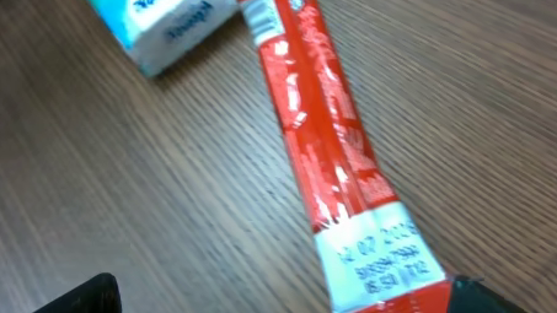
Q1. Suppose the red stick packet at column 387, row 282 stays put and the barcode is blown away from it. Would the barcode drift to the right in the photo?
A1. No.

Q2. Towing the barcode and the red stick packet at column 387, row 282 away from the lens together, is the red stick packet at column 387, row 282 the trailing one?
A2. Yes.

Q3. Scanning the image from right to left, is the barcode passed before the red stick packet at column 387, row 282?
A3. No.

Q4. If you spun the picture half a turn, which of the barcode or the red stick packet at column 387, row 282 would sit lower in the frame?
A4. The barcode.

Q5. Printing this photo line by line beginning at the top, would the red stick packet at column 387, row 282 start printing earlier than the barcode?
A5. No.

